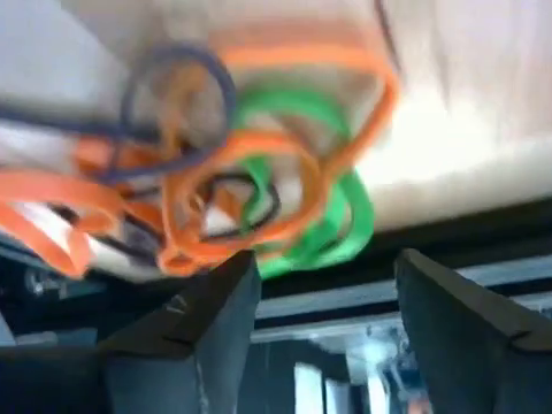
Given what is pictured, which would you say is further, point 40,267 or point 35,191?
point 40,267

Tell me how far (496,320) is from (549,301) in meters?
0.099

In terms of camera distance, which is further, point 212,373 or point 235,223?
point 235,223

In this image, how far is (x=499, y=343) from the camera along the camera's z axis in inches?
2.36

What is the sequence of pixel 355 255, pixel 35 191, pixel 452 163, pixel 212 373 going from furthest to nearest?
pixel 355 255 > pixel 452 163 > pixel 35 191 > pixel 212 373

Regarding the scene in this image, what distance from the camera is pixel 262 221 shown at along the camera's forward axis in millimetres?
110

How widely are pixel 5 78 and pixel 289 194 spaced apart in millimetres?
72

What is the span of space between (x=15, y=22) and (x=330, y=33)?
2.45 inches

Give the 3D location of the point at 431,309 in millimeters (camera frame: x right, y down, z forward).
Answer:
(35, 23, 82)

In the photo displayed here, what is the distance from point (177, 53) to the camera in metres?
0.074

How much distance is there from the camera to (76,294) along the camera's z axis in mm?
172

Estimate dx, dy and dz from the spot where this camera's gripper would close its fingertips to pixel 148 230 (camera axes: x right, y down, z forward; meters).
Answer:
(-0.054, -0.011, 0.002)

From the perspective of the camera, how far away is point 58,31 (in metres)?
0.077

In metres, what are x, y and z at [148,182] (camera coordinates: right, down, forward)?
(-0.031, -0.006, 0.093)

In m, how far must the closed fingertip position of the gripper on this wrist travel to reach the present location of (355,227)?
0.014

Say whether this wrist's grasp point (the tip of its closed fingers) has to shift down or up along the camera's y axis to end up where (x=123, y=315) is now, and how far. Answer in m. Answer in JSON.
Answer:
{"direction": "down", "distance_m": 0.030}

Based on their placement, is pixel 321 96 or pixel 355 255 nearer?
pixel 321 96

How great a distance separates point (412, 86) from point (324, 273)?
0.287 feet

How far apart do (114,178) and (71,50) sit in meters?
0.029

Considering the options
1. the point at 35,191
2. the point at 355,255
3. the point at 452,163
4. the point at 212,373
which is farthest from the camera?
the point at 355,255

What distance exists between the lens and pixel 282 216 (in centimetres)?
10.9

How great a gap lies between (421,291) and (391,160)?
0.041m

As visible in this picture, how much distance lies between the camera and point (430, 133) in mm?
100

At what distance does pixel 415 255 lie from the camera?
9.7 cm

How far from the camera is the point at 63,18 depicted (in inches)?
2.95

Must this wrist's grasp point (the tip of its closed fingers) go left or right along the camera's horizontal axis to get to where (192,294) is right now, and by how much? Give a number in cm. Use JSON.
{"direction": "left", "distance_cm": 3.4}

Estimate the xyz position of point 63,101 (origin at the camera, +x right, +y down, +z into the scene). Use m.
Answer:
(-0.048, -0.024, 0.088)
